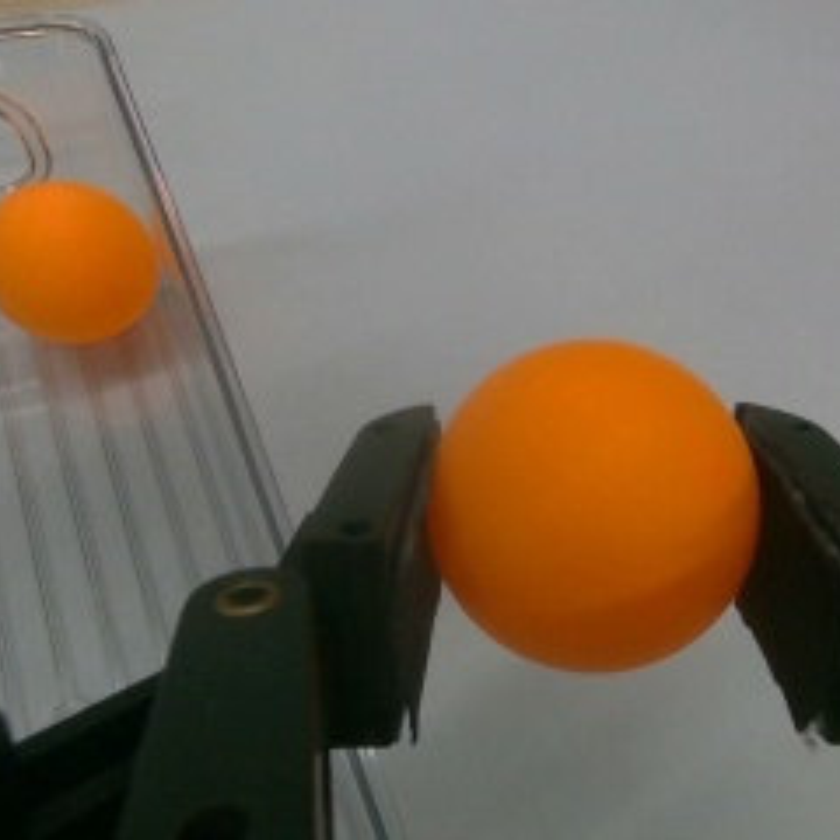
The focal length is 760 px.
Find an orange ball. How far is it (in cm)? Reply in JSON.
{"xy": [596, 477], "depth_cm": 7.5}
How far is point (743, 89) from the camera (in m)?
0.319
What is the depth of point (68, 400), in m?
0.197
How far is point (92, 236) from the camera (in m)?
0.179
